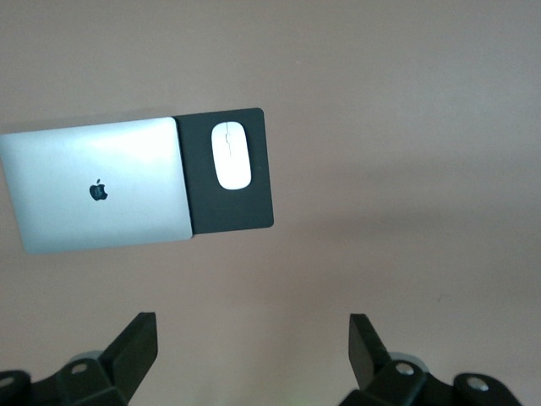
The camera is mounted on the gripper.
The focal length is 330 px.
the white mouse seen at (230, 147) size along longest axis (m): 0.115
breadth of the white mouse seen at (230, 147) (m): 0.057
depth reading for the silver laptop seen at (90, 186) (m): 0.557
